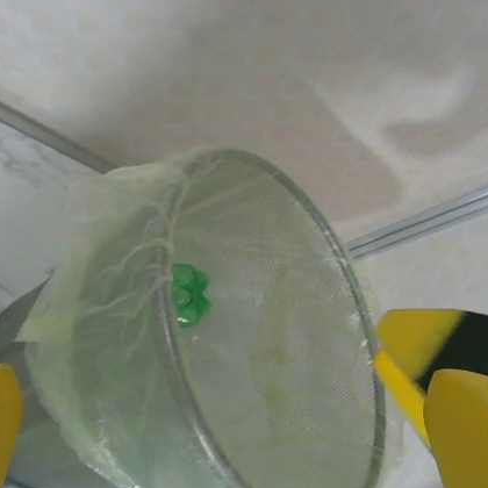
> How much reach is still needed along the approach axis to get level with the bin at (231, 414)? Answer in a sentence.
Projected onto the approach axis, the distance from the fingertips to the bin at (231, 414) comes to 24.8 cm.
